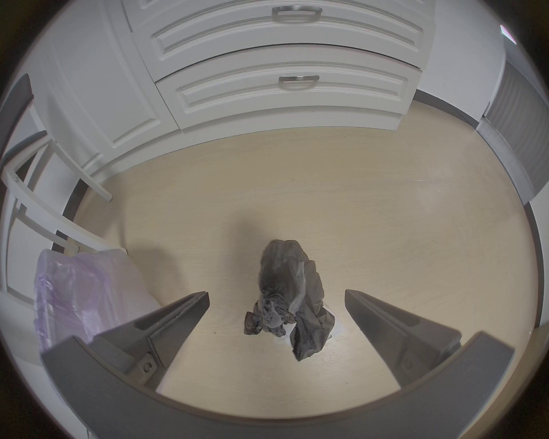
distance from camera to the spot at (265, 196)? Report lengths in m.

0.34

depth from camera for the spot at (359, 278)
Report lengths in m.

0.24

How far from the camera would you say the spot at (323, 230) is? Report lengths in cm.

29

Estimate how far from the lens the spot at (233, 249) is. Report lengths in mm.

290

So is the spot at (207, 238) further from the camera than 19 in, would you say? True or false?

False.

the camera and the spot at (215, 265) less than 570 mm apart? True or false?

True.

